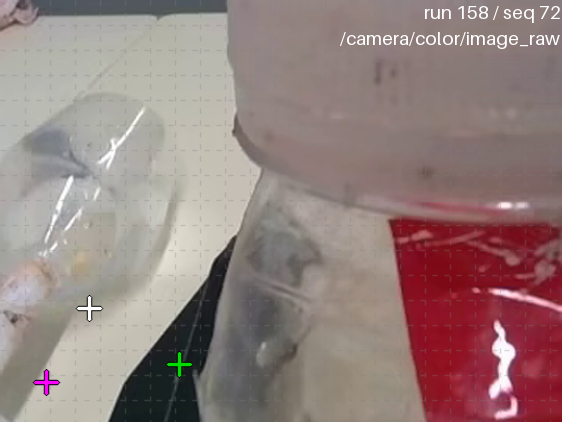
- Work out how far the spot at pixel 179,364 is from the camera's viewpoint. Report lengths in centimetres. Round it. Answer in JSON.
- {"value_cm": 7}
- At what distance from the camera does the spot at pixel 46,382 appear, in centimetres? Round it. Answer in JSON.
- {"value_cm": 27}
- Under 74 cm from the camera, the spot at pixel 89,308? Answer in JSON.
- {"value": true}
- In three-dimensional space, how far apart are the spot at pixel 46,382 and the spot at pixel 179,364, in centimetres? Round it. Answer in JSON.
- {"value_cm": 21}
